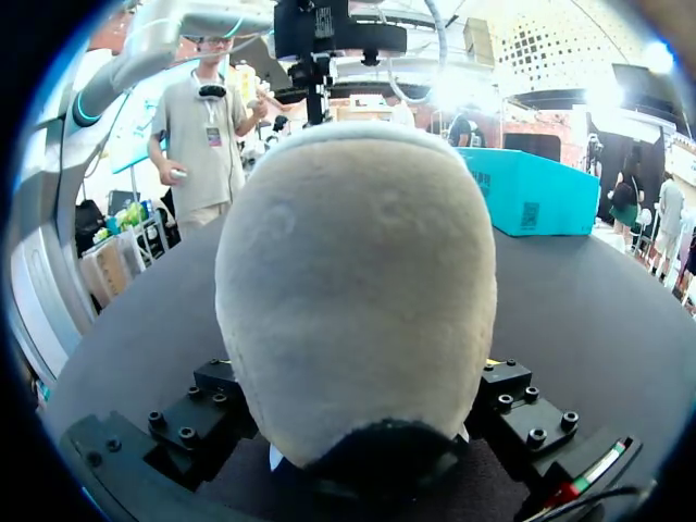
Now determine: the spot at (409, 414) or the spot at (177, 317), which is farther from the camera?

The spot at (177, 317) sits farther back.

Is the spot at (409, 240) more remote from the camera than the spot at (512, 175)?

no

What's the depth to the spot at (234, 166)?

Close to 85.0 centimeters.

